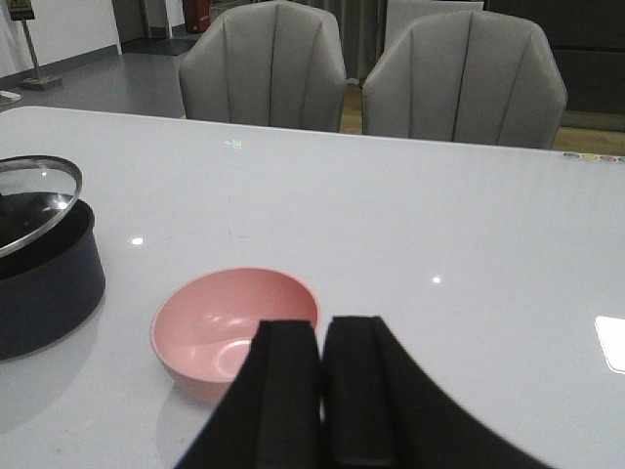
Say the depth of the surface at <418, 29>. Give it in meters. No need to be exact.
1.23 m
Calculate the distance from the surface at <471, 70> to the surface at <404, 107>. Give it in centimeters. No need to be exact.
19 cm
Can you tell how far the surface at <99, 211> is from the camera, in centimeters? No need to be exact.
66 cm
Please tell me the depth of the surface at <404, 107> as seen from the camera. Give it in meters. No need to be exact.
1.25 m
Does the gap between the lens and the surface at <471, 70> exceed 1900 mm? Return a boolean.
False
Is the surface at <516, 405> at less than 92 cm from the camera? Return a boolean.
True
